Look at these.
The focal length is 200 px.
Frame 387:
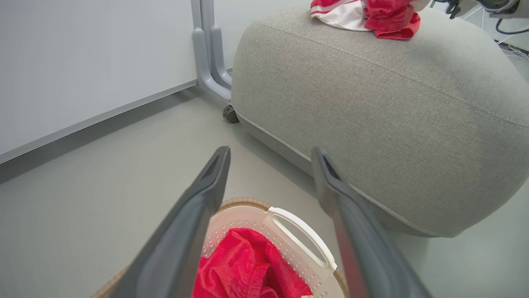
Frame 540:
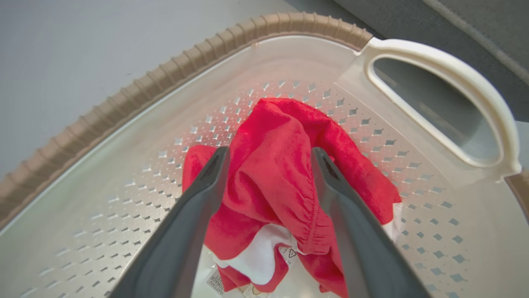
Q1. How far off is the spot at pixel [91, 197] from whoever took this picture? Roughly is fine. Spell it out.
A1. Ten centimetres

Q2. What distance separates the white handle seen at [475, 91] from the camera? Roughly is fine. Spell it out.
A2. Ten centimetres

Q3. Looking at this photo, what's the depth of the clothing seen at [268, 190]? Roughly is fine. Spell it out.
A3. Thirteen centimetres

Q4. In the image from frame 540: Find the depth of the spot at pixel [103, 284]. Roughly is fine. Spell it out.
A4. Fifteen centimetres

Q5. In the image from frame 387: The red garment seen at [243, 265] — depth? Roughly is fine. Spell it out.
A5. Twenty-nine centimetres

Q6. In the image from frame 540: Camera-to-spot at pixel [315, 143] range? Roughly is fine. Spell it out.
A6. Eighteen centimetres

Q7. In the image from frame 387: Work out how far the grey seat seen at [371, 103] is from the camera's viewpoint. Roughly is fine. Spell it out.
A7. Thirty centimetres

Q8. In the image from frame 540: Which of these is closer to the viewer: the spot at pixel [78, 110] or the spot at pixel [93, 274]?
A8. The spot at pixel [93, 274]

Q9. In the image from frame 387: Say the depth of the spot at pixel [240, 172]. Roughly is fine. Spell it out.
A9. Fifty-two centimetres

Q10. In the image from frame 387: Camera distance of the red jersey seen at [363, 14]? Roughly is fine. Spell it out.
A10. Thirty-three centimetres

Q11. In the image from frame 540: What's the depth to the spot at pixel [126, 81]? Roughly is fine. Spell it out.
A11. Twenty-four centimetres

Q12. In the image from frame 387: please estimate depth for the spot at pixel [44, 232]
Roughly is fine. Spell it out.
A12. Thirty-six centimetres

